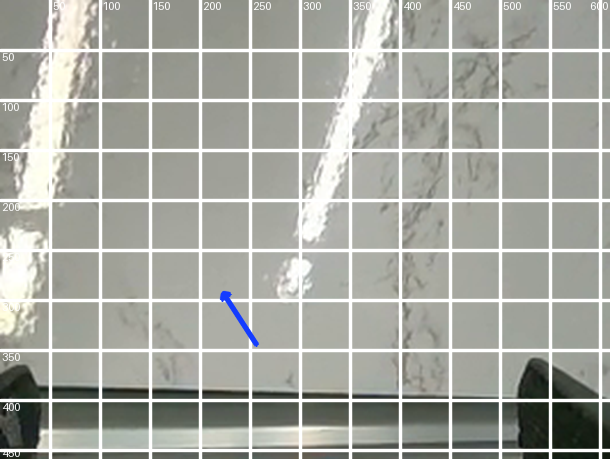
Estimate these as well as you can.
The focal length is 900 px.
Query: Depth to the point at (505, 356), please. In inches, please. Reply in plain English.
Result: 15.3 inches, roughly.
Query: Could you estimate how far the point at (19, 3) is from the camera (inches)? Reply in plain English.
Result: Around 9.2 inches.
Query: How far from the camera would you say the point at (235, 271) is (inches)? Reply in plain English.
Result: 11.9 inches or so.
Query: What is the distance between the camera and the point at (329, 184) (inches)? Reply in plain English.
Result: It's roughly 12.0 inches from the lens.
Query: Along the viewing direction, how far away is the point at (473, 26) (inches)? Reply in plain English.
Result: Roughly 12.1 inches from the viewpoint.
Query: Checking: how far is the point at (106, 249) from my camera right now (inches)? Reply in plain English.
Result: 10.8 inches, roughly.
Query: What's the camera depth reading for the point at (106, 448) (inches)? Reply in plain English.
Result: About 12.0 inches from the camera.
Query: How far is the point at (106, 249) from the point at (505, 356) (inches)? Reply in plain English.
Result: It comes to 7.6 inches.
